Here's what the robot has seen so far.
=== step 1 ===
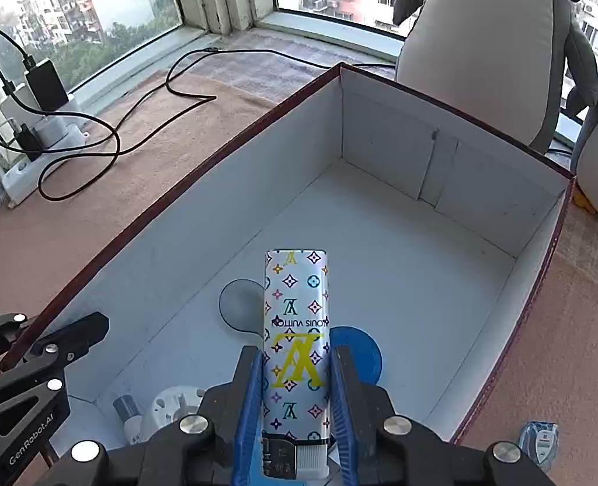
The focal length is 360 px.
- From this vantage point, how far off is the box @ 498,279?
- 25.2 cm
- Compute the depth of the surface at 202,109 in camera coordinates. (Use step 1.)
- 39.9 cm
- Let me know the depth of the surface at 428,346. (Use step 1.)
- 22.9 cm
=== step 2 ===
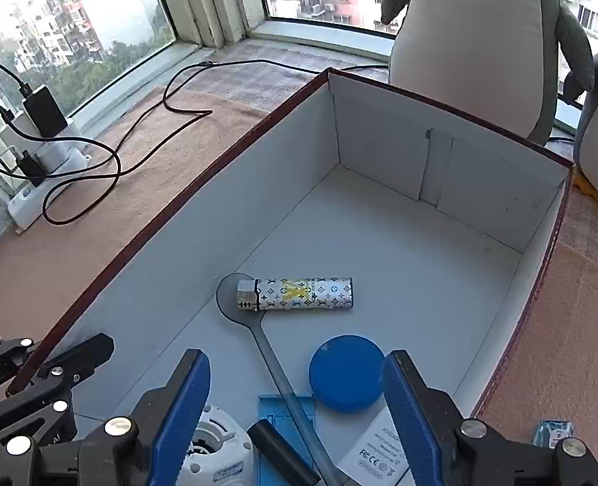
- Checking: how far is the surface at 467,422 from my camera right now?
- 7.2 cm
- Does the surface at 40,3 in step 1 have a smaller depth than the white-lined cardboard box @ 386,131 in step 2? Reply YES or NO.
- NO
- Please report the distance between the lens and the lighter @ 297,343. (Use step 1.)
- 11.5 cm
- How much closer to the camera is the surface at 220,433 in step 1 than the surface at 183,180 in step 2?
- 28.0 cm
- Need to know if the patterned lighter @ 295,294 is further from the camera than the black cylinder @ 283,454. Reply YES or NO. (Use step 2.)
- YES
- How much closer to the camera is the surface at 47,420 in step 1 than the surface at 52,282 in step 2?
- 19.6 cm
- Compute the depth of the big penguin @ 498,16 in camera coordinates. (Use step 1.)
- 22.3 cm
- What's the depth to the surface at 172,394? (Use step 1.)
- 18.2 cm
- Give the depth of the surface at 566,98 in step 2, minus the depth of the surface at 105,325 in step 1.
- 6.2 cm
